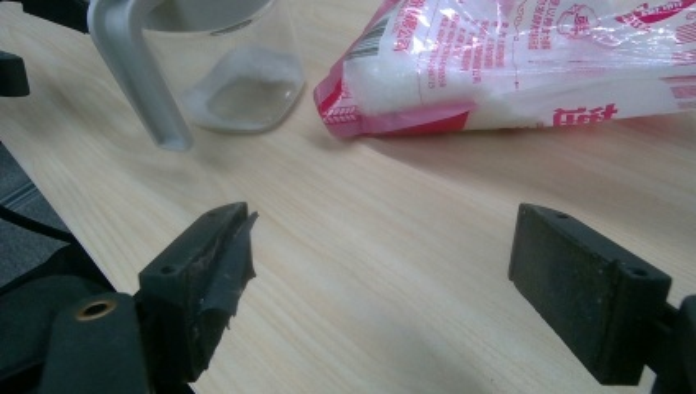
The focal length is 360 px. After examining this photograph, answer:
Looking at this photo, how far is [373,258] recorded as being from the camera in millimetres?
163

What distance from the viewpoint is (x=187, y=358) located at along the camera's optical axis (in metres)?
0.066

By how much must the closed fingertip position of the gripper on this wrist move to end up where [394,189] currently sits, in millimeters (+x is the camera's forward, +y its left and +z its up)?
(74, -16, 10)

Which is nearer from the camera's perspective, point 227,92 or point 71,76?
point 227,92

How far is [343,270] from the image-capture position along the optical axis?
0.161 metres

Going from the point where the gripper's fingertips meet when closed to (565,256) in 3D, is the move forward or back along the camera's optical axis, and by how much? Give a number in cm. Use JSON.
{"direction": "back", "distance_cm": 3.5}

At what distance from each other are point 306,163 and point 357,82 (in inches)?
2.09

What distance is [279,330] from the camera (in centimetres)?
14.8

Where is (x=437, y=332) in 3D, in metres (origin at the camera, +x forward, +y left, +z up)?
(0.140, -0.035, -0.053)

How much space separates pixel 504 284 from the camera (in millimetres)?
148

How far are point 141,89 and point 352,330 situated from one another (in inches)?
5.60

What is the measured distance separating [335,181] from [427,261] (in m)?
0.067

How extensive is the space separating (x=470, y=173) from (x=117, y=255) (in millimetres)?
187

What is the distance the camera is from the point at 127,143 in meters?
0.238

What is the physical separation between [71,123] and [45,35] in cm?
18.9

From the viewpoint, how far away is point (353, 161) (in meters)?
0.203

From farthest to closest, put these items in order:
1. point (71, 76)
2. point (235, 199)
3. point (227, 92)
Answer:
point (71, 76) > point (227, 92) > point (235, 199)

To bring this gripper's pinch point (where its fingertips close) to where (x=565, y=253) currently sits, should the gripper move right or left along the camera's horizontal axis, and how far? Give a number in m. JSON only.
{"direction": "right", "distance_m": 0.039}

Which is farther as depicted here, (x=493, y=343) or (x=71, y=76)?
(x=71, y=76)

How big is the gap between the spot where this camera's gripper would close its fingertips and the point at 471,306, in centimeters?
6.4

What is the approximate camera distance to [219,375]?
140 millimetres

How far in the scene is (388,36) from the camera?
0.613 feet

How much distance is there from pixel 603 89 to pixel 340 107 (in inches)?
4.84

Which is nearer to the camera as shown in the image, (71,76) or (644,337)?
(644,337)

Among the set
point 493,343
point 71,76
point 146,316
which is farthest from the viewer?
point 71,76

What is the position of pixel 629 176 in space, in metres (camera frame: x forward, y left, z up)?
(0.174, -0.138, 0.010)

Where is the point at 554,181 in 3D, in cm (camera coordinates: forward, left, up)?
(17.7, -10.3, 0.8)
